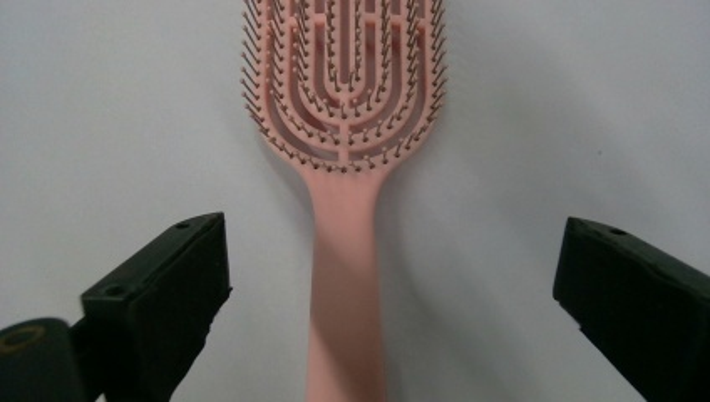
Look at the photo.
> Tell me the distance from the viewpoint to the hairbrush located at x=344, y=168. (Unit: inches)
Around 4.9 in.
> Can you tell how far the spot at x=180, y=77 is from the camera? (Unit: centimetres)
Close to 14.8 cm.
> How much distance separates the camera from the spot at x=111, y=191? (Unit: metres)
I'd estimate 0.147 m.
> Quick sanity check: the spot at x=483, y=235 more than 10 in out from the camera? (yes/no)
No
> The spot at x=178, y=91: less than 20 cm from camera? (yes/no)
Yes
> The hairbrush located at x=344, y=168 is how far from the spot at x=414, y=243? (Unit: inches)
Roughly 1.7 in.
